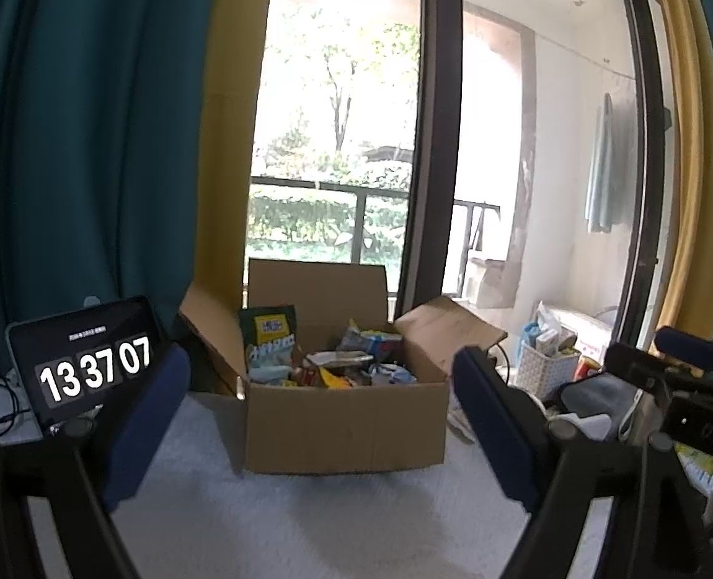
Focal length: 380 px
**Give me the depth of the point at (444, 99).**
65.0 centimeters

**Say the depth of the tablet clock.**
42.9 centimeters

